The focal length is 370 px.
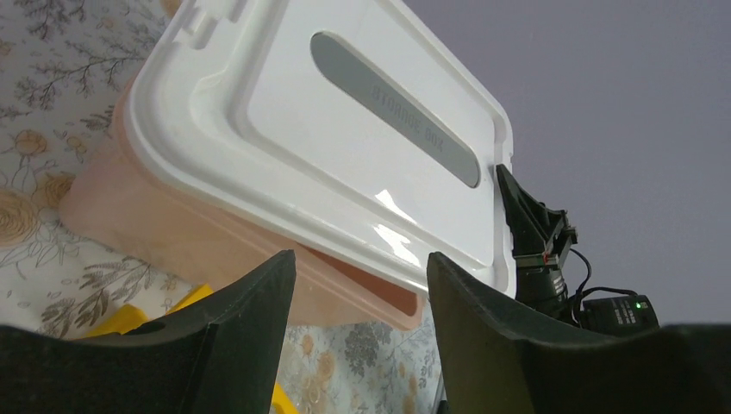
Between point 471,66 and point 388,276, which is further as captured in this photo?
point 471,66

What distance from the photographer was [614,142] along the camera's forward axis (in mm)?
606

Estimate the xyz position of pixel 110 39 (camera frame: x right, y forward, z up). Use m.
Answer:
(-0.230, 0.328, 0.154)

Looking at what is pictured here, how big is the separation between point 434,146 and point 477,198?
59mm

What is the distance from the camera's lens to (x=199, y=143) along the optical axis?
15.4 cm

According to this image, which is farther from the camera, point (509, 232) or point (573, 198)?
point (573, 198)

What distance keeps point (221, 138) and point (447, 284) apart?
0.378 ft

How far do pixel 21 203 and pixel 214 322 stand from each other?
253 millimetres

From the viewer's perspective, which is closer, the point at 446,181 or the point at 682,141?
the point at 446,181

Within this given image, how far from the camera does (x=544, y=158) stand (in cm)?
65.1

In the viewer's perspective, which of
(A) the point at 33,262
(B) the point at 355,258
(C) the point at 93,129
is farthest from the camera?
(C) the point at 93,129

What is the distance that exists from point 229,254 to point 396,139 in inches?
5.23

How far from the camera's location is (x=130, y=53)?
340 millimetres

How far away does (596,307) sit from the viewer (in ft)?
1.128

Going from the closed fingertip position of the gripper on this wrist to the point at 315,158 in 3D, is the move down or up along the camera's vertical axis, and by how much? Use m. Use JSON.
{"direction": "up", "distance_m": 0.046}

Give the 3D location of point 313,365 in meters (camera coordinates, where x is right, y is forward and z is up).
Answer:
(-0.061, 0.417, -0.174)

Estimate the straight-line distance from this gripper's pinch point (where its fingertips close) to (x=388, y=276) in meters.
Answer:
0.074

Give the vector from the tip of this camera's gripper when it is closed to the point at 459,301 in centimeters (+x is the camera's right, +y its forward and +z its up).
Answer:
(2.6, -5.2, -0.5)

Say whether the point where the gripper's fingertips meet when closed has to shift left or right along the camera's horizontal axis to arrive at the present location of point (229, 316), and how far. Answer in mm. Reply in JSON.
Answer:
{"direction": "left", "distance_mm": 28}

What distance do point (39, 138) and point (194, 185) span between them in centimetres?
19.6

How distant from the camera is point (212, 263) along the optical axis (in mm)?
264

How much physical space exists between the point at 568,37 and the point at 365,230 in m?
0.555

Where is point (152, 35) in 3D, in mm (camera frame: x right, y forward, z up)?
(-216, 367, 176)

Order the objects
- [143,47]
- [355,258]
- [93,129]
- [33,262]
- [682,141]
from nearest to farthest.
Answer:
[355,258] → [33,262] → [93,129] → [143,47] → [682,141]

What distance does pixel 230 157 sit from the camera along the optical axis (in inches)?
6.39

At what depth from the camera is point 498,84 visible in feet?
2.058

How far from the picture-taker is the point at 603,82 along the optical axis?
1.896 feet
